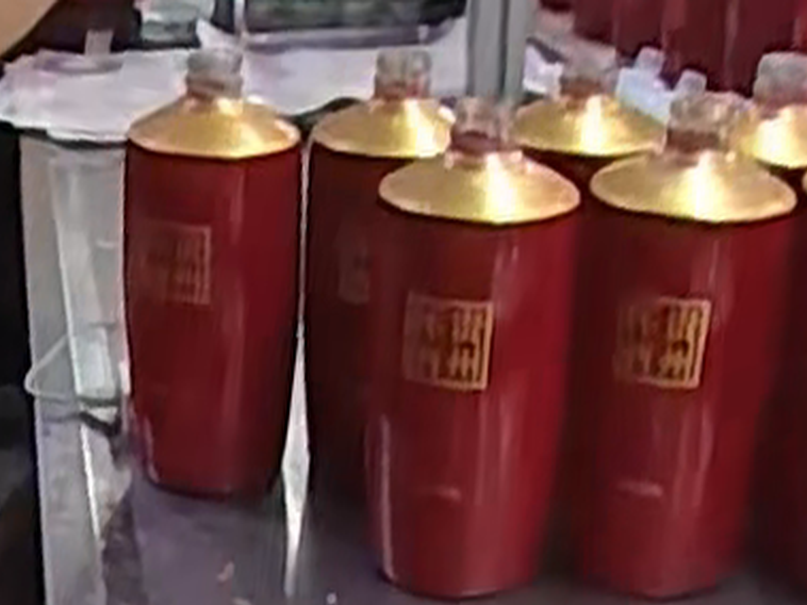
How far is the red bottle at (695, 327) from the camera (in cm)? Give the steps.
Opposite edges: (701, 115), (639, 597)
True size ~ 21.1 cm
Size in the image = sqrt((701 - 639)**2 + (597 - 115)**2) = 486 px
Focal length ~ 1540 px
Depth = focal length * true size / size in the image = 1540 * 21.1 / 486 = 66.9 cm
